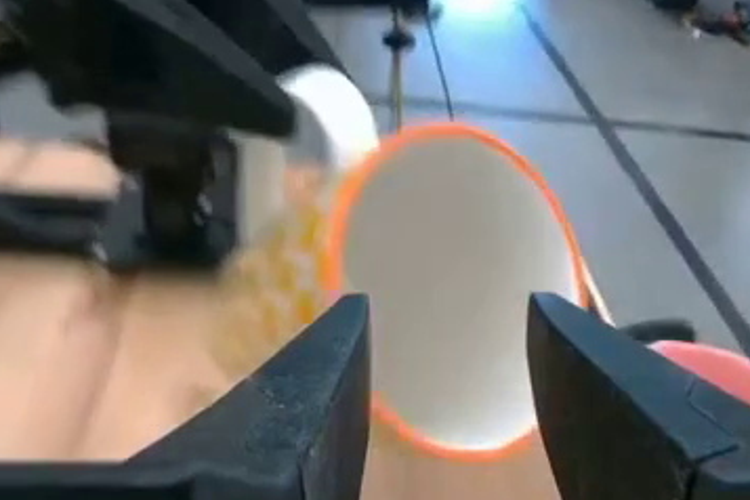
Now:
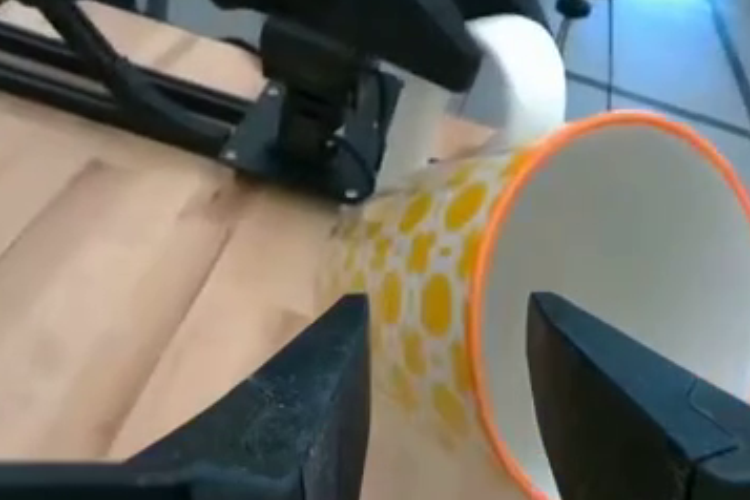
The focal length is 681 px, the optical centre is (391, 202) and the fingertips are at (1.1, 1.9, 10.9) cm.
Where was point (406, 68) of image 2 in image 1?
[247, 130]
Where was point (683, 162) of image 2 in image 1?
[478, 159]
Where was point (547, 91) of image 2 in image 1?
[353, 122]
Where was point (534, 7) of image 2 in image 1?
[329, 54]
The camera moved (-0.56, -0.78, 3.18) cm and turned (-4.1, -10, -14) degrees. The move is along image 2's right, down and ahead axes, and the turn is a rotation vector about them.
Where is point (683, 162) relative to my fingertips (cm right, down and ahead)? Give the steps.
In image 1: (478, 159)
Lens distortion: small
With the camera's turn undone = (478, 159) rotated by (4.1, 10, 14) degrees = (617, 146)
Disparity in x = 617 − 683 = -66 px
Pixels from centre = 617 − 391 = 226 px
Depth = (focal length × move right − pixels from centre × move ahead) ÷ disparity = (681 × (-0.56) − 226 × 3.18) ÷ (-66) = (-381.36 − 718.68) ÷ (-66) = -1100.04 ÷ (-66) = 16.7 cm
Right of the camera = (x − centre x) × depth ÷ focal length = (683 − 391) × 16.7 ÷ 681 = 7.2 cm
Down from the camera = (y − centre y) × depth ÷ focal length = (162 − 202) × 16.7 ÷ 681 = -1.0 cm
From the fingertips = (right, down, depth) − fingertips = (7.2, -1.0, 16.7) − (1.1, 1.9, 10.9) = (6.1, -2.9, 5.8) cm
Between the fingers? no
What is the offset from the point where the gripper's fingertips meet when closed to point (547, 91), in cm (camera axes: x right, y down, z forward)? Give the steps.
In image 1: (353, 122)
Lens distortion: small
With the camera's turn undone = (353, 122) rotated by (4.1, 10, 14) degrees = (498, 79)
Disparity in x = 498 − 547 = -49 px
Pixels from centre = 498 − 391 = 107 px
Depth = (focal length × move right − pixels from centre × move ahead) ÷ disparity = (681 × (-0.56) − 107 × 3.18) ÷ (-49) = (-381.36 − 340.26) ÷ (-49) = -721.62 ÷ (-49) = 14.7 cm
Right of the camera = (x − centre x) × depth ÷ focal length = (547 − 391) × 14.7 ÷ 681 = 3.4 cm
Down from the camera = (y − centre y) × depth ÷ focal length = (91 − 202) × 14.7 ÷ 681 = -2.4 cm
From the fingertips = (right, down, depth) − fingertips = (3.4, -2.4, 14.7) − (1.1, 1.9, 10.9) = (2.3, -4.3, 3.8) cm
Between the fingers? no
